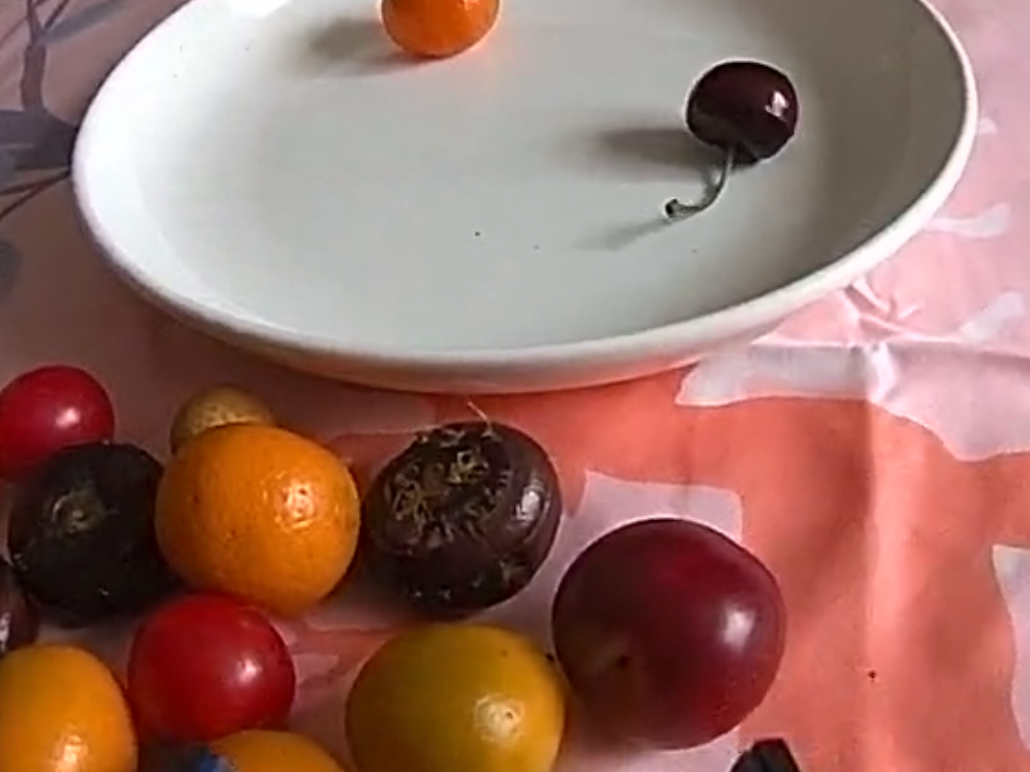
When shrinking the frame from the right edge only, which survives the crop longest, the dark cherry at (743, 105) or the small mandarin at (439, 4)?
the small mandarin
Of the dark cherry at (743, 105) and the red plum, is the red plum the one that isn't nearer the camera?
no
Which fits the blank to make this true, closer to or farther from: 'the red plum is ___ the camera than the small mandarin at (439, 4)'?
closer to
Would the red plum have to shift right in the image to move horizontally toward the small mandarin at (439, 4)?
no
